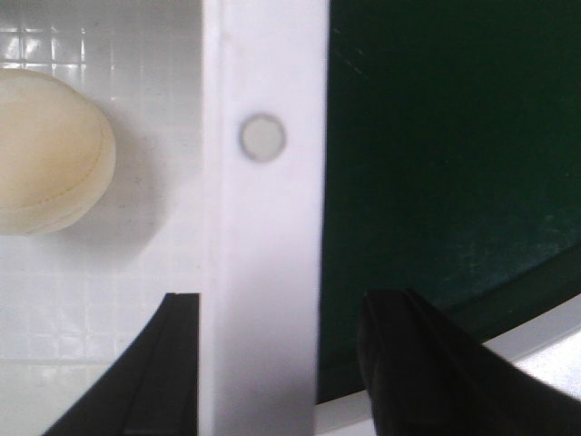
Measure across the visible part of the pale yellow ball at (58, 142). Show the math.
True size ≈ 7.7 cm
Edge pixels: (58, 80), (58, 230)
Apparent size = 230 − 80 = 150 px
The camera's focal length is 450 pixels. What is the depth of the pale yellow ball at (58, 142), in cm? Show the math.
Distance from the camera = focal length × true size / apparent size = 450 × 7.7 / 150 = 23.1 cm
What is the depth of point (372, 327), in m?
0.094
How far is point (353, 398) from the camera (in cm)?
21.7
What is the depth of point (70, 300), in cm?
28.4
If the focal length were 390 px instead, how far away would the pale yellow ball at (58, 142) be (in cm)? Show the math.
Distance from the camera = focal length × true size / apparent size = 390 × 7.7 / 150 = 20.0 cm
